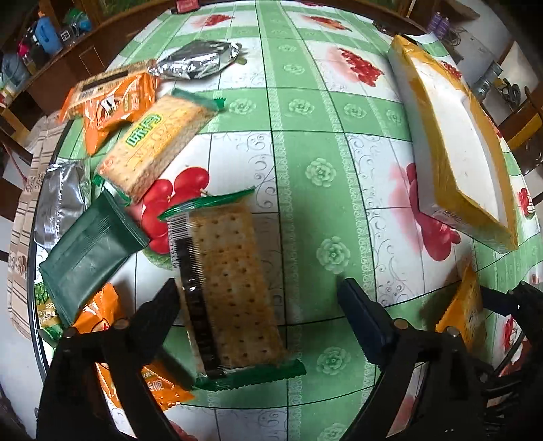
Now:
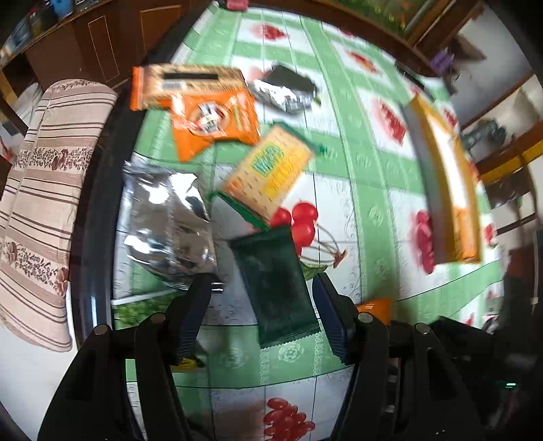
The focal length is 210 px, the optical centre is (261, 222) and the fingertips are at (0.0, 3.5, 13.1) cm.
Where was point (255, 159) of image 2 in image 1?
[131, 134]
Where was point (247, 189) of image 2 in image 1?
[115, 165]
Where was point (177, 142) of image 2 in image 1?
[85, 140]
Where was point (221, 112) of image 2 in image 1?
[119, 101]
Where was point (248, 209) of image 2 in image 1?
[115, 184]
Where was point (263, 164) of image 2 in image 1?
[136, 135]
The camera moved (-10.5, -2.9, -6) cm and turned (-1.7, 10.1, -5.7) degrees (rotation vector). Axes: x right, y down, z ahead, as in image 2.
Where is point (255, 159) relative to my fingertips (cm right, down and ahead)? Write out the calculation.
In image 1: (131, 134)
Lens distortion: too large to triangulate
Depth ≈ 16.4 cm
Right of the camera ≈ -0.5 cm
Down from the camera ≈ -5.1 cm
Offset = (right, down, depth) - fingertips = (-0.5, -5.1, 16.4) - (0.0, 3.5, 13.1) = (-0.5, -8.6, 3.3) cm
Between the fingers? no
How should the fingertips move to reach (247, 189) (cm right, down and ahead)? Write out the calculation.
In image 1: (115, 165)
Lens distortion: too large to triangulate
Depth ≈ 15.6 cm
Right of the camera = (x - centre x) · depth / focal length = (247 - 261) · 15.6 / 210 = -1.0 cm
Down from the camera = (y - centre y) · depth / focal length = (189 - 222) · 15.6 / 210 = -2.5 cm
Offset = (right, down, depth) - fingertips = (-1.0, -2.5, 15.6) - (0.0, 3.5, 13.1) = (-1.0, -6.0, 2.5) cm
Between the fingers? no
